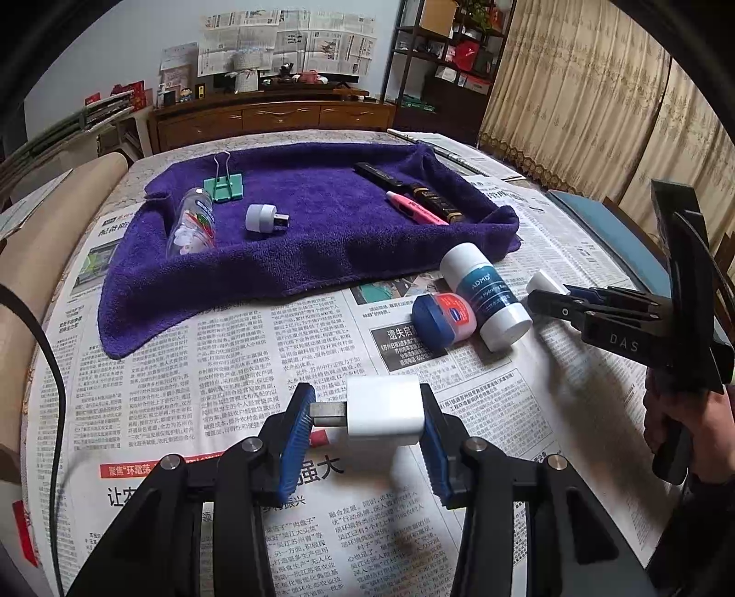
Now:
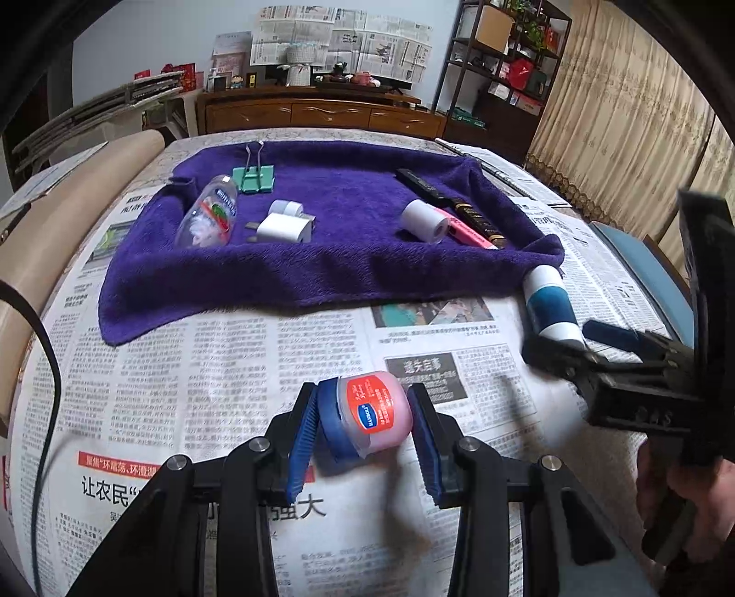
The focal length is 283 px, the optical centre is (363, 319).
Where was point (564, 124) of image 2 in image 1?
[514, 99]
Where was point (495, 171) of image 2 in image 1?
[448, 154]
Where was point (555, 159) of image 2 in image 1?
[508, 134]
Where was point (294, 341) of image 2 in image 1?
[288, 326]
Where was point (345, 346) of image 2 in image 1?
[334, 324]
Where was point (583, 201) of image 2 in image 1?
[540, 172]
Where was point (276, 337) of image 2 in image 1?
[272, 324]
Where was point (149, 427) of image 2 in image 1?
[168, 425]
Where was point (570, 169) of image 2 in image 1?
[524, 143]
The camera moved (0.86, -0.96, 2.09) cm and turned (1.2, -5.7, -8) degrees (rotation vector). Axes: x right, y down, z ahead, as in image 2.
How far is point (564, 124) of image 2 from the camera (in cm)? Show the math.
Same point in image 1: (514, 99)
Lens distortion: too large to triangulate
Estimated depth ≈ 159.1 cm
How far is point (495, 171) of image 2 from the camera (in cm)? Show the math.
Same point in image 1: (448, 154)
Lens distortion: too large to triangulate
Estimated depth ≈ 42.3 cm
